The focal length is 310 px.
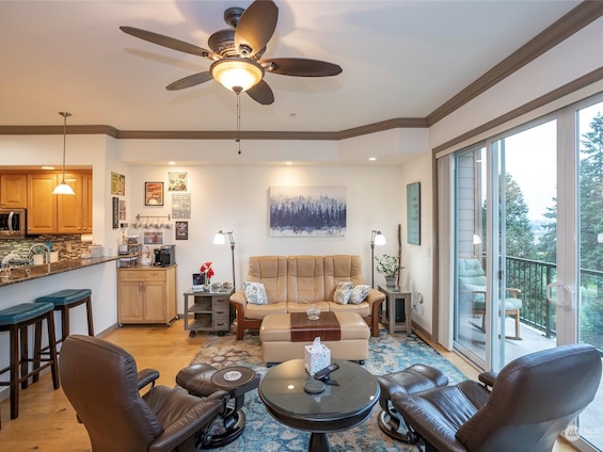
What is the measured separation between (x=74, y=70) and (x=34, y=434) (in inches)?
118

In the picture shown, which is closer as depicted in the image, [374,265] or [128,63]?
[128,63]

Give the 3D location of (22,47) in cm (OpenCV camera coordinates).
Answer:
(-215, -138, 237)

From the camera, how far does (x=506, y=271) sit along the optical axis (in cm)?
290

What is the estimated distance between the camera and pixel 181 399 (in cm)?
204

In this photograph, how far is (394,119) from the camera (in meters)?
4.09

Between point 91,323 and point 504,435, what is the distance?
3.96m

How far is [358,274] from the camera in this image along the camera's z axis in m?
4.64

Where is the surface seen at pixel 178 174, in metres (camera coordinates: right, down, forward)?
(-2.02, -0.85, 5.05)

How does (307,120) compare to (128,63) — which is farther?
(307,120)

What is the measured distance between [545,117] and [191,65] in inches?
115

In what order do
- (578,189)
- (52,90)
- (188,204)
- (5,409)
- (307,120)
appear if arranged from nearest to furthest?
(578,189) → (5,409) → (52,90) → (307,120) → (188,204)

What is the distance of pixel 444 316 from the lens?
381cm

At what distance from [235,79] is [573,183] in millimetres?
2372

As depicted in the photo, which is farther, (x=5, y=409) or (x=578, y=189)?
(x=5, y=409)

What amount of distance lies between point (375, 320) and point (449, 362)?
3.24ft

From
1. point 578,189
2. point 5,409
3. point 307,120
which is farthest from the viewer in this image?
point 307,120

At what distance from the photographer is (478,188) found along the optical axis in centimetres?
329

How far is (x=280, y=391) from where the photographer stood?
205cm

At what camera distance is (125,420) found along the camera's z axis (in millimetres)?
1502

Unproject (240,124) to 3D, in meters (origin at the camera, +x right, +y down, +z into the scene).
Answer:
(-0.86, -1.44, 4.33)

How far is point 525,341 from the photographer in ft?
9.00

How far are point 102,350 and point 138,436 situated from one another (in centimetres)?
46
